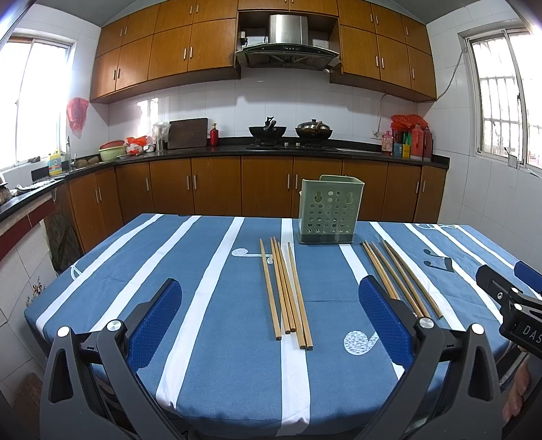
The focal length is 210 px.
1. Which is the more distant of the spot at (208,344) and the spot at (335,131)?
The spot at (335,131)
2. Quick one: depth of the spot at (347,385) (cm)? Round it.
Roughly 17 centimetres
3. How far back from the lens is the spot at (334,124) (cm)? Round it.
Roughly 194 centimetres
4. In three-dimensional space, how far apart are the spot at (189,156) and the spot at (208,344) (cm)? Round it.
Roughly 151 centimetres
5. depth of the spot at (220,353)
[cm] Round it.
Roughly 21 centimetres
